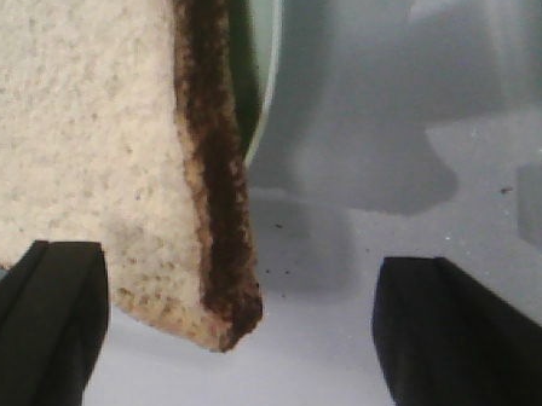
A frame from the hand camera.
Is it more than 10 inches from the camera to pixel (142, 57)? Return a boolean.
False
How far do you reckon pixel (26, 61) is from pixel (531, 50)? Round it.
4 inches
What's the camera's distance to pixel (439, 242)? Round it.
6 inches
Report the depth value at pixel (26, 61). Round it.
5 inches
